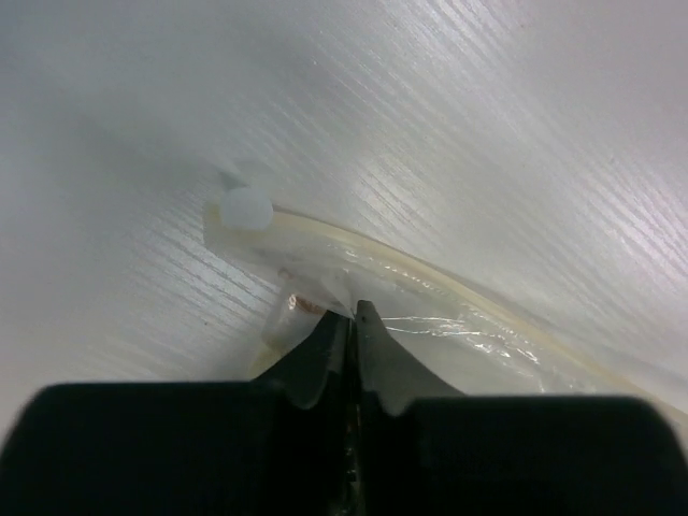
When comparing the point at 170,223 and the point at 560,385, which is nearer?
the point at 170,223

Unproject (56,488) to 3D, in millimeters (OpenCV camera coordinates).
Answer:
(-21, 16, 29)

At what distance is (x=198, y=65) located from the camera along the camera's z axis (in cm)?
11.5

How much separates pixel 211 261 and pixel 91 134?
5.1 centimetres

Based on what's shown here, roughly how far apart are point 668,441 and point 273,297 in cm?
13.0

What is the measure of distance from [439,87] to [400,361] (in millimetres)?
83

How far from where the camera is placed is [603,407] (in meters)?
0.03

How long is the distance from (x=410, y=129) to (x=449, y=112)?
0.01m

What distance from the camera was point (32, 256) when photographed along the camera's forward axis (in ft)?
0.44

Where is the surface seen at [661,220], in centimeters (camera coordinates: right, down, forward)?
(11.9, -1.4, 15.8)

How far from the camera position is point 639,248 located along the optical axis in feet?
0.54

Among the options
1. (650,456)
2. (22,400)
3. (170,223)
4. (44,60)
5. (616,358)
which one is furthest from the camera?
(616,358)

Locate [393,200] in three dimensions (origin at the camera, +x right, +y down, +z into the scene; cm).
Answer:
(1.5, -1.9, 14.1)

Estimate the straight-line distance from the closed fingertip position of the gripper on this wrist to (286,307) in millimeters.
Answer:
24

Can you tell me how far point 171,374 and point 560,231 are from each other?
0.16m

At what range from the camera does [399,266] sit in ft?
0.49

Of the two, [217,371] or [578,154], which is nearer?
[578,154]

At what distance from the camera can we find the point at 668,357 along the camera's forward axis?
19.4 centimetres

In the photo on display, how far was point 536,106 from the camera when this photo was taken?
13.2 centimetres

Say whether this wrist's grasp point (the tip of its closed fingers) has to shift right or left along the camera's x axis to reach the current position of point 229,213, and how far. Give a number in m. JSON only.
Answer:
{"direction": "left", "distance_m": 0.040}

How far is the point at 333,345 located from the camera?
0.10 meters

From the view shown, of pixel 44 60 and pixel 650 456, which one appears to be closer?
pixel 650 456

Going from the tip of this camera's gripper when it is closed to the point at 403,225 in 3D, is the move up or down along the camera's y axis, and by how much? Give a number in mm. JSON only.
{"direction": "up", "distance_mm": 31}

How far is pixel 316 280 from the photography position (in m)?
0.15

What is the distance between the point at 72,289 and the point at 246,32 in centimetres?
10.1

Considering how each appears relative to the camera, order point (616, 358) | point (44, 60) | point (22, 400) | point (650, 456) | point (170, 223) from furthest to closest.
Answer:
point (616, 358) > point (22, 400) > point (170, 223) > point (44, 60) > point (650, 456)

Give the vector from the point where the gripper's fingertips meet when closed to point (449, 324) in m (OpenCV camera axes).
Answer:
(0.037, 0.006, 0.012)
